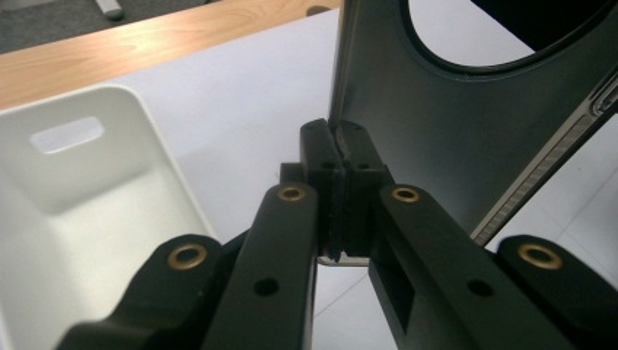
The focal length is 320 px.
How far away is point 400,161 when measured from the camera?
5.93 inches

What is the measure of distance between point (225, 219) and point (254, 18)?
306 mm

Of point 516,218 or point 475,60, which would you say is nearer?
point 516,218

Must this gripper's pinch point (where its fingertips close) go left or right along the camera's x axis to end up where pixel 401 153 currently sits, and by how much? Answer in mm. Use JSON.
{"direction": "right", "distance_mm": 38}

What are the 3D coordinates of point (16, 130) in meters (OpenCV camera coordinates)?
(-0.172, -0.026, 0.184)

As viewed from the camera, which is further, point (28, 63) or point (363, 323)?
point (28, 63)

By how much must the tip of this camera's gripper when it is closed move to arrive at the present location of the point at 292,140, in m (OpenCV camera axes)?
(-0.022, -0.030, 0.215)

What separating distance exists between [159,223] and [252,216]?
0.246 ft

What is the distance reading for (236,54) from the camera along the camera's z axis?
36.7cm

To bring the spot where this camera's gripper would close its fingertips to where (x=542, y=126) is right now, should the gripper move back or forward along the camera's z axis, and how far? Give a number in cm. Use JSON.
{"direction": "forward", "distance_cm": 1.8}

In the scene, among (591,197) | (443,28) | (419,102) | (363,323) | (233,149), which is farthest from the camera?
(443,28)

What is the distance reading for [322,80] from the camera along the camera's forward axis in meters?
0.372

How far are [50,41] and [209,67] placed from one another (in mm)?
1195

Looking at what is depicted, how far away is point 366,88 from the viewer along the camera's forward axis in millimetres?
115

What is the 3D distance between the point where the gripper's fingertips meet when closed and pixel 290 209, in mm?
37

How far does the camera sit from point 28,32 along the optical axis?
1133mm

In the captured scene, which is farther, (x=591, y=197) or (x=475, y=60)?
(x=475, y=60)

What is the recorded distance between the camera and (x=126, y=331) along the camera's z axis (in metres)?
0.044

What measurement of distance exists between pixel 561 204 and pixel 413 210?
1.243 feet

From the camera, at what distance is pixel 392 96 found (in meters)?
0.121

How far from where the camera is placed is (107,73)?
347mm

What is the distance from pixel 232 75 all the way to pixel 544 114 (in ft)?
0.989

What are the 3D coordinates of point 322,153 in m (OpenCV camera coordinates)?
(0.004, -0.007, 0.096)

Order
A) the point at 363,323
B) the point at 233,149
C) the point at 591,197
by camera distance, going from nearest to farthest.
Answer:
the point at 363,323 → the point at 233,149 → the point at 591,197

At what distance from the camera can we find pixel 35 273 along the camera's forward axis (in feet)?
0.736

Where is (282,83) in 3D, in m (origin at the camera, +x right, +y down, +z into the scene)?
(-0.031, -0.103, 0.358)

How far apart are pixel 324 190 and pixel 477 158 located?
9.5 cm
